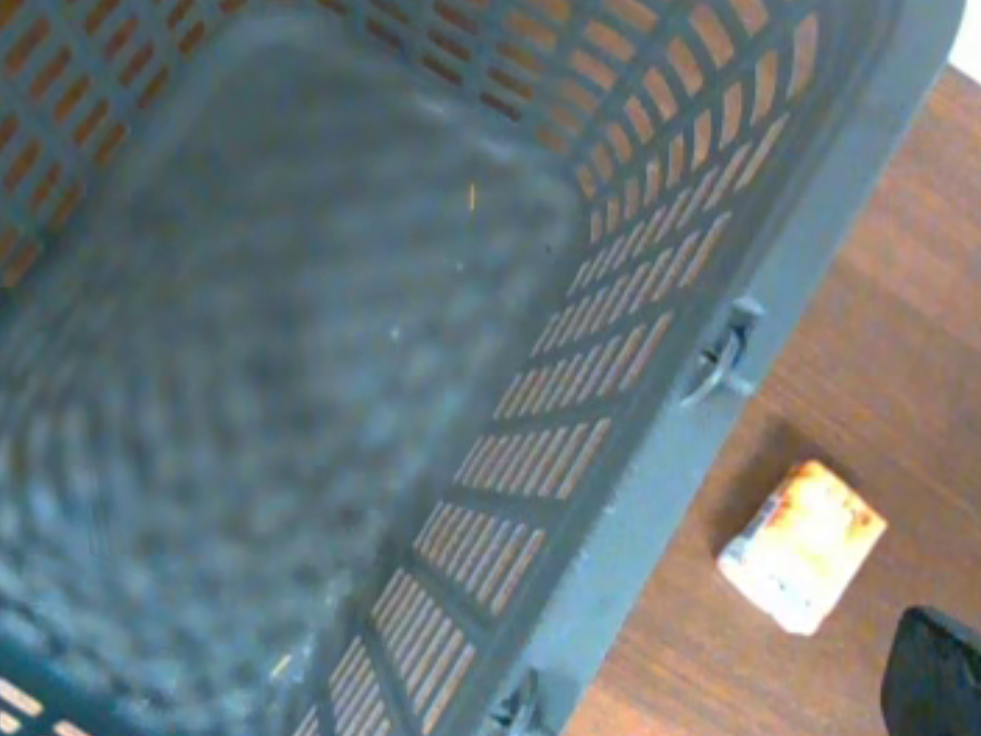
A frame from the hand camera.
Operator: Compared with the jaws, is the grey basket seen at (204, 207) on the left or the right? Format: JSON
Robot: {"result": "left"}
Operator: How much more forward travel do the fingers need to be level with the grey basket (inches)? No need to be exact. Format: JSON
Robot: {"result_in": 15}
